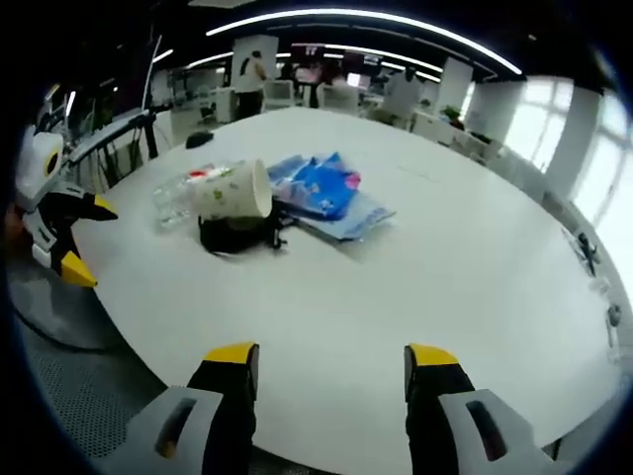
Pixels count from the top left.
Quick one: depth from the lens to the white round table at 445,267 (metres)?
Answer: 0.258m
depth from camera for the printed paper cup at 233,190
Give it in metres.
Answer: 0.202m
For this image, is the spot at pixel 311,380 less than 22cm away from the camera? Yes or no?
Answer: yes
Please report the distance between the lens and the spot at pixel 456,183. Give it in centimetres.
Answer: 49.8cm
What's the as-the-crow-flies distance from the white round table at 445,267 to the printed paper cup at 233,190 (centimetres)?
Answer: 28.5cm
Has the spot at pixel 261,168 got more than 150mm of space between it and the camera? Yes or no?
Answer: yes
